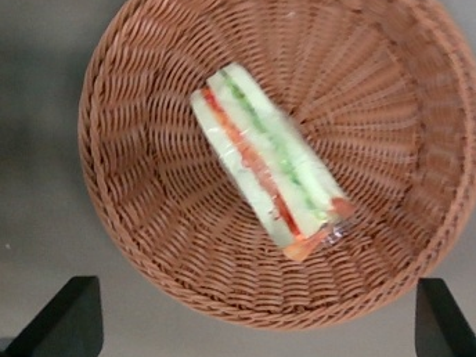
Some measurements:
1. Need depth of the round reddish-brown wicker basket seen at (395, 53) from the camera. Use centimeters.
Its depth is about 41.2 cm.
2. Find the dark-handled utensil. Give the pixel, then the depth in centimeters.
I can't tell, because I don't see any dark-handled utensil.
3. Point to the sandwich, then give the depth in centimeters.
(269, 163), 34.7 cm
